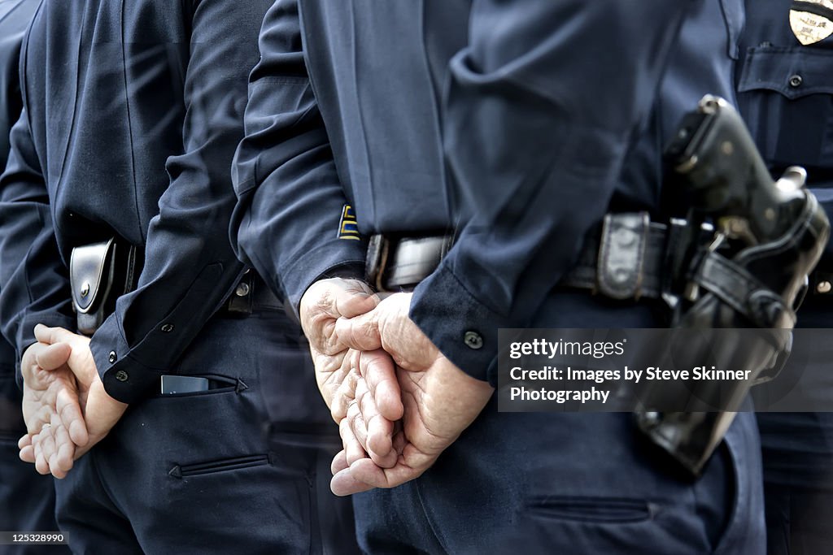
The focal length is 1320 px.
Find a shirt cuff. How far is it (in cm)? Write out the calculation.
Pixel: (458, 323)
Edges: (425, 279), (496, 382)
Span in pixels = √((496 - 425)² + (382 - 279)²) = 125 px
Actual span ≈ 10.8 cm
Depth = focal length × actual span / span in pixels = 1320 × 10.8 / 125 = 114.0 cm
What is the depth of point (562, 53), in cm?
105.9
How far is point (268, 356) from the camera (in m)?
1.695
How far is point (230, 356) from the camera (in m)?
1.702
